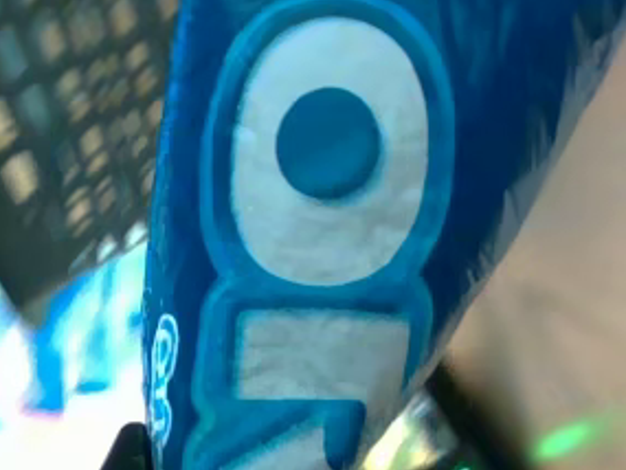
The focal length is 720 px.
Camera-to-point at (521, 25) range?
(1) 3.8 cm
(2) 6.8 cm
(2) 6.8 cm
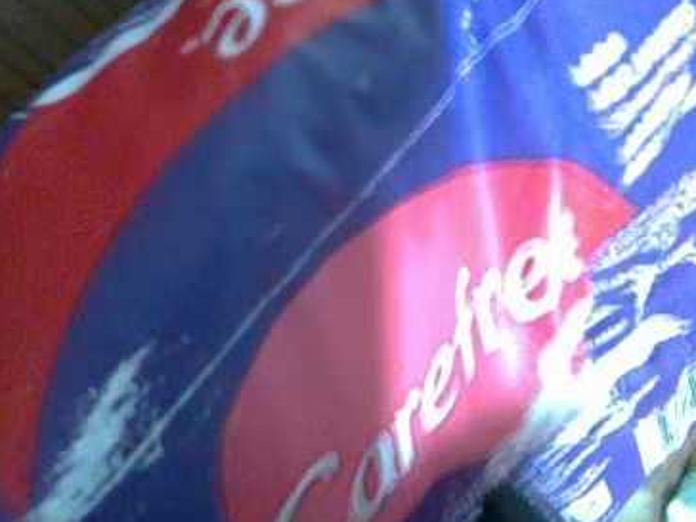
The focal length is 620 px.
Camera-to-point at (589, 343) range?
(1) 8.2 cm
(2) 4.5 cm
(1) 8.2 cm
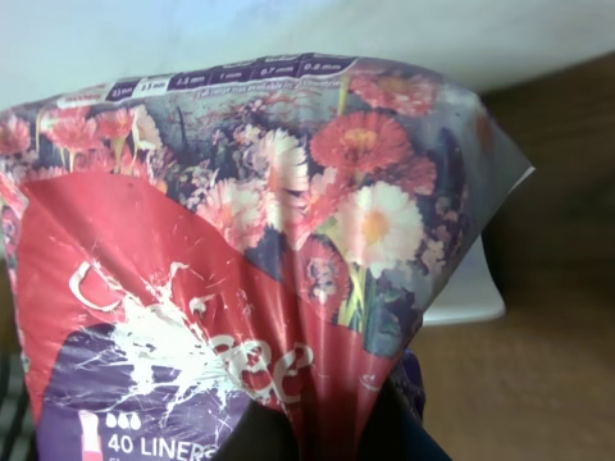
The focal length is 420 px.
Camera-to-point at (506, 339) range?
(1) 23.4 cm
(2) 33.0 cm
(1) 23.4 cm
